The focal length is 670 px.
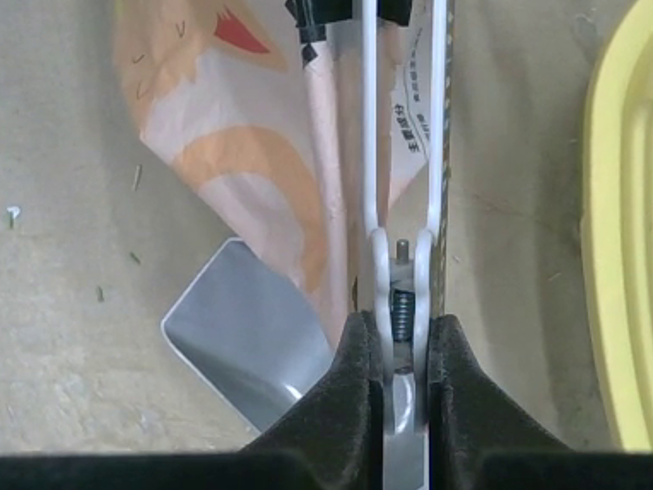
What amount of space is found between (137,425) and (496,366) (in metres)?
0.177

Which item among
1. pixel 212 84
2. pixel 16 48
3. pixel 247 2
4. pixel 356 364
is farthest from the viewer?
pixel 16 48

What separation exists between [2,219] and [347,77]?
217 mm

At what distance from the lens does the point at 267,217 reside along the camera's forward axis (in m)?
0.195

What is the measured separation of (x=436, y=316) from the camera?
5.50 inches

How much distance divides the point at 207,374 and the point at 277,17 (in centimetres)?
17.1

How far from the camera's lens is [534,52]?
31.4 centimetres

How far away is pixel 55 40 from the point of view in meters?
0.303

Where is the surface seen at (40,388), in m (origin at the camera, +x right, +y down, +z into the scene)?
(-0.130, 0.066, 0.324)

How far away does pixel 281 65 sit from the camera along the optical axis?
0.591 feet

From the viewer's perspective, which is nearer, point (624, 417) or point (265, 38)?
point (265, 38)

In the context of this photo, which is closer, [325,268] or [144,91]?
[325,268]

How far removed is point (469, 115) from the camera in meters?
0.315

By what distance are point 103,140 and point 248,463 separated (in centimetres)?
29.6

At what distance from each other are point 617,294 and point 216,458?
9.46 inches

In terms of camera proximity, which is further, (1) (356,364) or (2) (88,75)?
(2) (88,75)

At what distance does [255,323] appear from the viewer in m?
0.306

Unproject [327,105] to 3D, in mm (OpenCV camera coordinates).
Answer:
(1, -32, 153)

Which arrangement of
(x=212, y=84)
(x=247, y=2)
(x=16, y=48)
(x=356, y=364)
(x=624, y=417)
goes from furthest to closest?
(x=16, y=48)
(x=624, y=417)
(x=212, y=84)
(x=247, y=2)
(x=356, y=364)

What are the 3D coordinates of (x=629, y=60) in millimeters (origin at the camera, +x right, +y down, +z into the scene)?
(111, -68, 234)

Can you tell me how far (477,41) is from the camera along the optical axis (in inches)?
12.27

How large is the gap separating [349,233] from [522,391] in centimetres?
21.1

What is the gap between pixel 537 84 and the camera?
0.316 m
